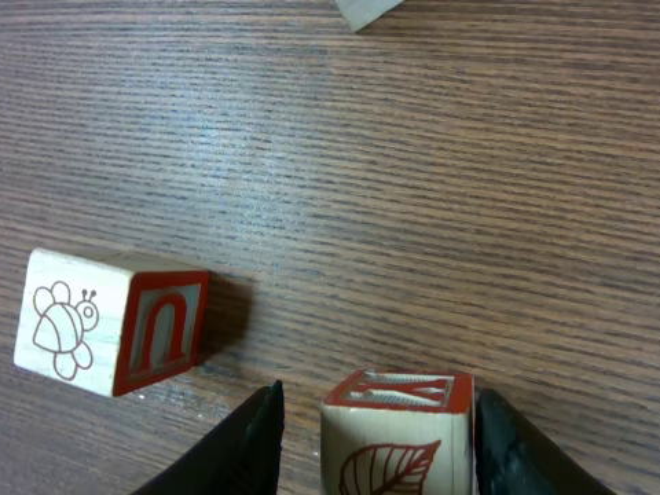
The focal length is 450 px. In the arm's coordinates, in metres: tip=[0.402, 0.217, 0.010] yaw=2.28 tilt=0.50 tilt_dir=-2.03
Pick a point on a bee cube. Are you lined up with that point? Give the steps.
Bee cube: pixel (113, 341)
Where the gripper would land: (378, 410)
Gap right in the picture ~ -0.061 m
Gap up in the picture ~ 0.014 m
Picture right, in the arm's axes = (cos(yaw), sin(yaw)) = (cos(2.28), sin(2.28)) = (-0.651, 0.759)
Picture up, in the arm's axes = (-sin(yaw), cos(yaw)) = (-0.759, -0.651)
Move = gap right * picture right + gap up * picture up = -0.061 * (-0.651, 0.759) + 0.014 * (-0.759, -0.651) = (0.029, -0.055) m
Goal = tip + move = (0.402, 0.217) + (0.029, -0.055) = (0.431, 0.162) m
Distance to move = sqrt(0.029**2 + (-0.055)**2) = 0.062 m
Lined up (within 0.02 m)? 0.062 >= 0.02, so no
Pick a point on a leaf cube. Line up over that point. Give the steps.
Leaf cube: pixel (398, 433)
Where the gripper would land: (378, 410)
Gap right in the picture ~ 0.006 m
Gap up in the picture ~ 0.001 m
Picture right, in the arm's axes = (cos(yaw), sin(yaw)) = (cos(2.28), sin(2.28)) = (-0.651, 0.759)
Picture up, in the arm's axes = (-sin(yaw), cos(yaw)) = (-0.759, -0.651)
Move = gap right * picture right + gap up * picture up = 0.006 * (-0.651, 0.759) + 0.001 * (-0.759, -0.651) = (-0.005, 0.004) m
Goal = tip + move = (0.402, 0.217) + (-0.005, 0.004) = (0.397, 0.221) m
Distance to move = sqrt((-0.005)**2 + 0.004**2) = 0.006 m
Lined up before moving (within 0.02 m)? 0.006 < 0.02, so yes
